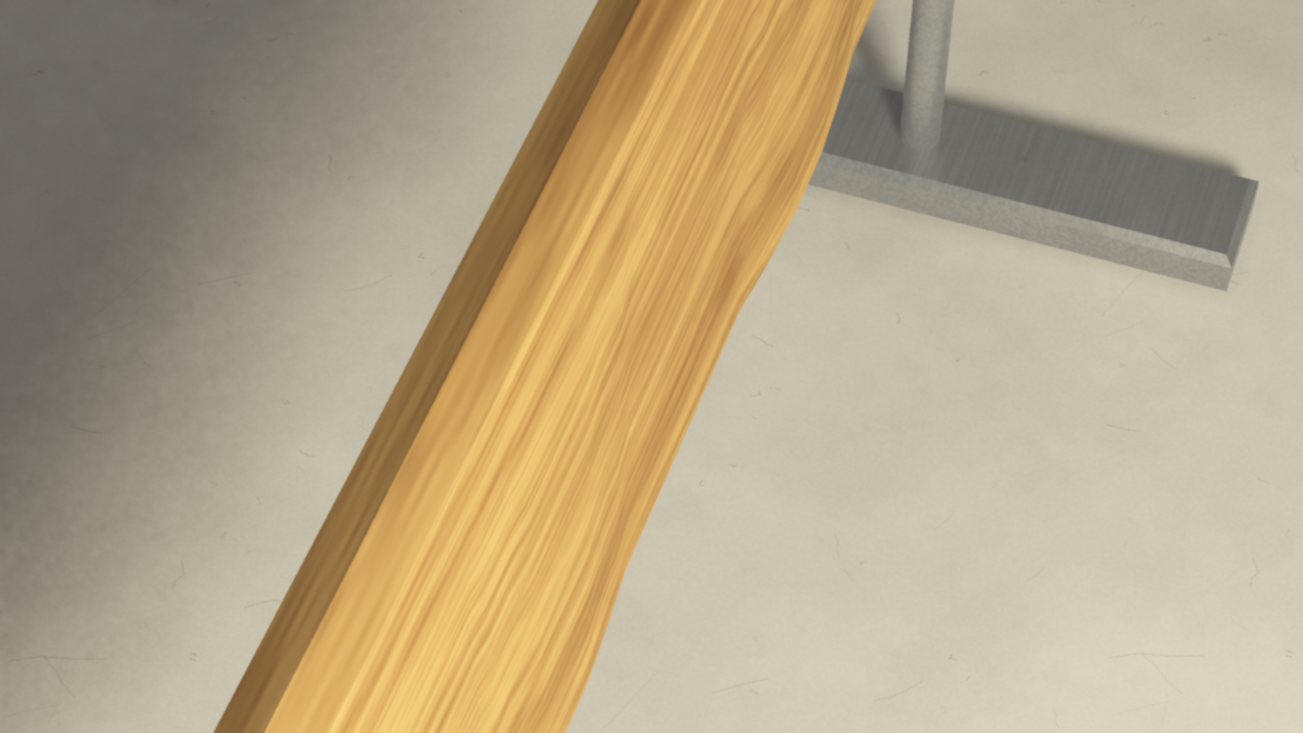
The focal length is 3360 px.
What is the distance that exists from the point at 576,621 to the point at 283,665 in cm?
10.5

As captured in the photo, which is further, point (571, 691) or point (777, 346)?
point (777, 346)

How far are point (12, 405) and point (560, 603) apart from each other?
28.5cm

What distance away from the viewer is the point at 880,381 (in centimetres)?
77.0

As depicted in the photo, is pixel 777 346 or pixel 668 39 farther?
pixel 777 346

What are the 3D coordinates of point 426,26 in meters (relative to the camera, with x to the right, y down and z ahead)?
(-0.057, -0.086, 0.846)

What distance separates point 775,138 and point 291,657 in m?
0.187

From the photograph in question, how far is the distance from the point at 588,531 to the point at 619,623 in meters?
0.209

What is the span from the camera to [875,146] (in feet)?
2.634

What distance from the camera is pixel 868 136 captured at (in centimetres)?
80.5

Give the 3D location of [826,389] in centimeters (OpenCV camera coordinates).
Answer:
(4.0, 0.5, 76.8)

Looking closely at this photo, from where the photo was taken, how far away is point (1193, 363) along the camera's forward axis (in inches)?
30.51

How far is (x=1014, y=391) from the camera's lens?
2.522 feet

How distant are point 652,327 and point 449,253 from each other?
0.878 ft

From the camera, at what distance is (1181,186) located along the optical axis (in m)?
0.795

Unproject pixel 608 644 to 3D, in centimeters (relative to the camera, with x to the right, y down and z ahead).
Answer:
(-0.9, 6.0, 72.0)

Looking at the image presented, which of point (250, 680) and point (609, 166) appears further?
point (609, 166)

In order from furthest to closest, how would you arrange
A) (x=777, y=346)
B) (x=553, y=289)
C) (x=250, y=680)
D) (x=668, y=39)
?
(x=777, y=346)
(x=668, y=39)
(x=553, y=289)
(x=250, y=680)

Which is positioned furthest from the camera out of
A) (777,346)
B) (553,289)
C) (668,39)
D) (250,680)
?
(777,346)

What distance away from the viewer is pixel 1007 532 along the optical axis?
742mm

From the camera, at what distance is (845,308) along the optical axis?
2.575 feet

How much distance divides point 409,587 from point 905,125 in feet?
1.257

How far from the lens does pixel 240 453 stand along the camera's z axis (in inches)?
29.68
